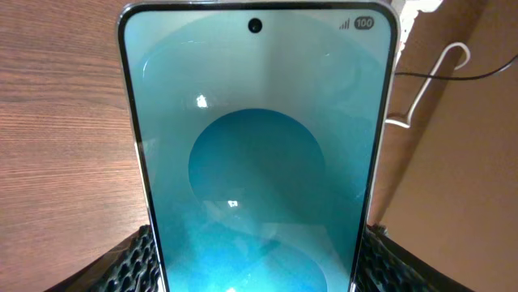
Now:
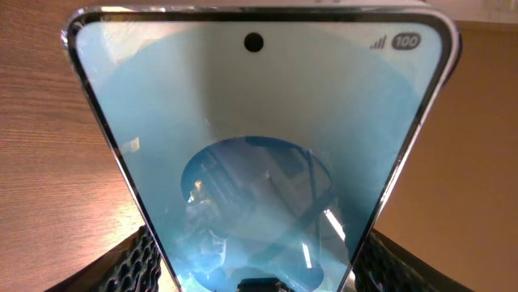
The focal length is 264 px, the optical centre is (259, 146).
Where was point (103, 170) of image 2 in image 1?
hidden
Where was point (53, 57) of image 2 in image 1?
[90, 40]
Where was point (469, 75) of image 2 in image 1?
out of view
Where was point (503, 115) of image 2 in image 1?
out of view
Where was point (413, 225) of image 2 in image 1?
[469, 217]
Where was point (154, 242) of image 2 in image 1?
on the gripper
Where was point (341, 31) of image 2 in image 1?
moved
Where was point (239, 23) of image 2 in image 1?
moved
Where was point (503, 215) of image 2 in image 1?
out of view
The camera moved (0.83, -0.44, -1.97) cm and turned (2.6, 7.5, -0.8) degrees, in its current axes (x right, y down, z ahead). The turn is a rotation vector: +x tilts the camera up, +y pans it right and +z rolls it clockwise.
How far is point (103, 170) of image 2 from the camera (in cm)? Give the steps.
Same point in image 1: hidden, so can't triangulate
Depth by eye ≈ 27.3 cm
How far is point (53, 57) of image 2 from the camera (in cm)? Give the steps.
Same point in image 1: (90, 40)
Lens distortion: small
Corrected for the turn = (90, 40) rotated by (-2.6, -7.5, 0.8) degrees = (42, 41)
Parallax in y = 41 − 57 = -16 px
Pixels from centre = 41 − 146 = -105 px
Depth = (focal length × move down − pixels from centre × move ahead) ÷ parallax = (264 × (-0.44) − (-105) × (-1.97)) ÷ (-16) = (-116.16 − 206.85) ÷ (-16) = -323.01 ÷ (-16) = 20.2 cm
